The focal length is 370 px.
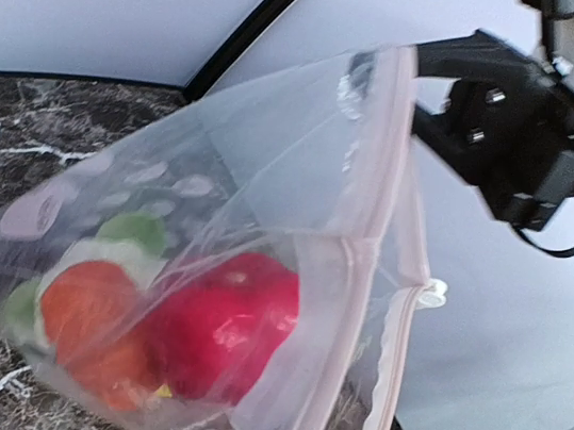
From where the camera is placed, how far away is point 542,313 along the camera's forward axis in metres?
0.449

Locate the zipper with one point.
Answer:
(379, 164)

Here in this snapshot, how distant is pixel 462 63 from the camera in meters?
0.132

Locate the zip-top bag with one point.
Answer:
(198, 164)

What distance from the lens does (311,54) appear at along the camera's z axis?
1.950ft

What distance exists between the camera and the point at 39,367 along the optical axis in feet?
0.819

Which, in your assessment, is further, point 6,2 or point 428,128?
point 6,2

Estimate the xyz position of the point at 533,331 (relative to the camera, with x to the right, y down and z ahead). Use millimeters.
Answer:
(384, 174, 458)

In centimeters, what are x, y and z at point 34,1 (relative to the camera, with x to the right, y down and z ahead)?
(-31.1, -27.5, 32.8)

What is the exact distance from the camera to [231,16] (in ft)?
1.916

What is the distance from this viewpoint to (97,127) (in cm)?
44.9

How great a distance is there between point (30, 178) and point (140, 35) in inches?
11.87

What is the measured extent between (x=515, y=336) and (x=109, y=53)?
30.59 inches

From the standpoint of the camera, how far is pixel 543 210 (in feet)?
0.447

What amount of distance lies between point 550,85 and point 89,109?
520mm

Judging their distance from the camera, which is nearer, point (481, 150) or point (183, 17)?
point (481, 150)

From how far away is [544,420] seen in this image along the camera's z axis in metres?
0.449

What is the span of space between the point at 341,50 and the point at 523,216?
0.508 metres
